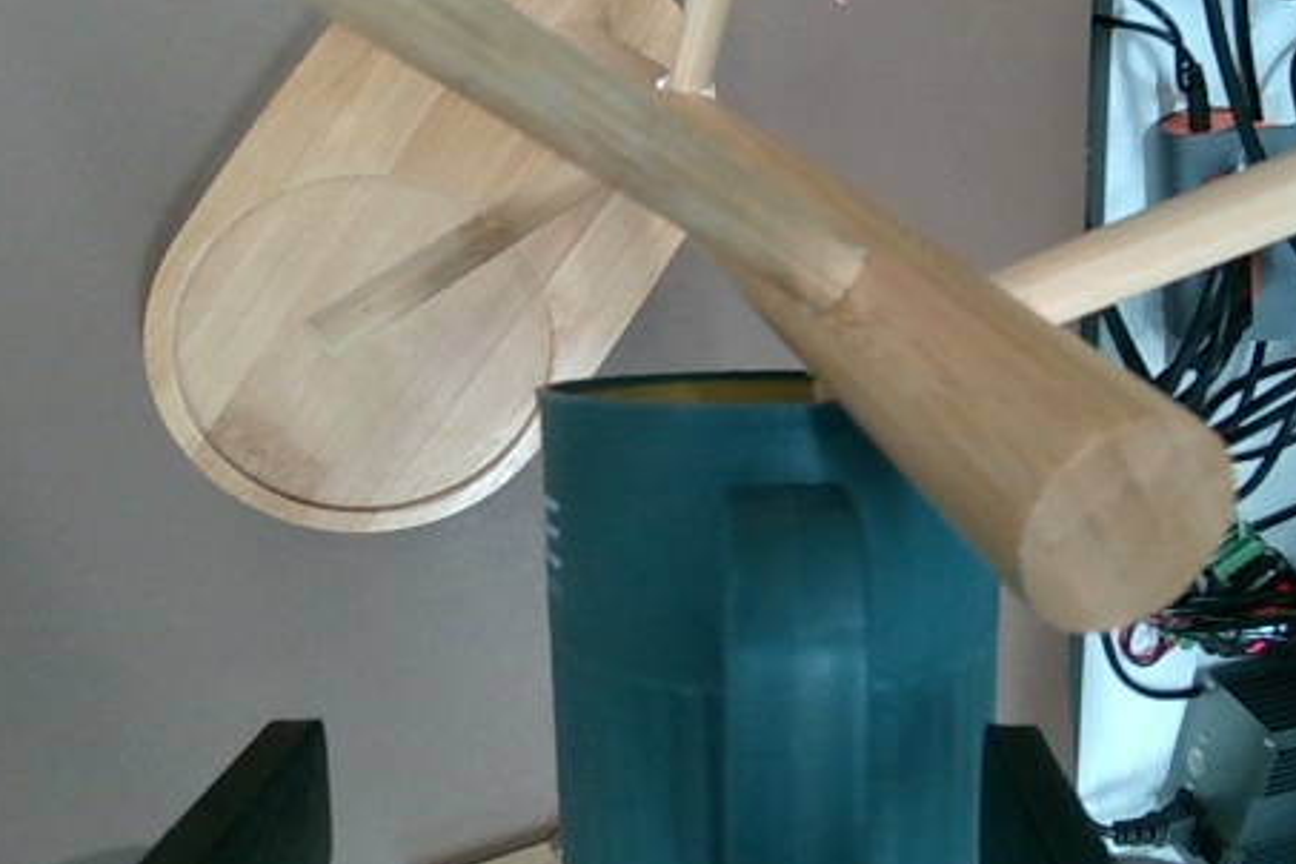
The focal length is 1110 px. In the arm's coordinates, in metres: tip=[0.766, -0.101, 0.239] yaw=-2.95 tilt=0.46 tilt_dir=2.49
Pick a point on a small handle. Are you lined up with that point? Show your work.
Small handle: pixel (793, 750)
Where the gripper would land: (654, 789)
Gap right in the picture ≈ 0.013 m
Gap up in the picture ≈ 0.022 m
Picture right, in the arm's axes = (cos(yaw), sin(yaw)) = (cos(-2.95), sin(-2.95)) = (-0.982, -0.190)
Picture up, in the arm's axes = (-sin(yaw), cos(yaw)) = (0.190, -0.982)
Move = gap right * picture right + gap up * picture up = 0.013 * (-0.982, -0.190) + 0.022 * (0.190, -0.982) = (-0.009, -0.024) m
Target = tip + move = (0.766, -0.101) + (-0.009, -0.024) = (0.757, -0.125) m
Length of the move = sqrt((-0.009)^2 + (-0.024)^2) = 0.026 m
Lined up (within 0.02 m)? 0.026 >= 0.02, so no
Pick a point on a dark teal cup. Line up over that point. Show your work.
Dark teal cup: pixel (776, 622)
Where the gripper would land: (654, 789)
Gap right in the picture ≈ 0.013 m
Gap up in the picture ≈ 0.037 m
Picture right, in the arm's axes = (cos(yaw), sin(yaw)) = (cos(-2.95), sin(-2.95)) = (-0.982, -0.190)
Picture up, in the arm's axes = (-sin(yaw), cos(yaw)) = (0.190, -0.982)
Move = gap right * picture right + gap up * picture up = 0.013 * (-0.982, -0.190) + 0.037 * (0.190, -0.982) = (-0.006, -0.039) m
Target = tip + move = (0.766, -0.101) + (-0.006, -0.039) = (0.760, -0.140) m
Length of the move = sqrt((-0.006)^2 + (-0.039)^2) = 0.039 m
Already lined up (within 0.02 m)? 0.039 >= 0.02, so no
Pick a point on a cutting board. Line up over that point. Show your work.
Cutting board: pixel (361, 158)
Where the gripper would land: (654, 789)
Gap right in the picture ≈ -0.026 m
Gap up in the picture ≈ 0.045 m
Picture right, in the arm's axes = (cos(yaw), sin(yaw)) = (cos(-2.95), sin(-2.95)) = (-0.982, -0.190)
Picture up, in the arm's axes = (-sin(yaw), cos(yaw)) = (0.190, -0.982)
Move = gap right * picture right + gap up * picture up = -0.026 * (-0.982, -0.190) + 0.045 * (0.190, -0.982) = (0.034, -0.039) m
Target = tip + move = (0.766, -0.101) + (0.034, -0.039) = (0.800, -0.140) m
Length of the move = sqrt(0.034^2 + (-0.039)^2) = 0.052 m
Already lined up (within 0.02 m)? 0.052 >= 0.02, so no
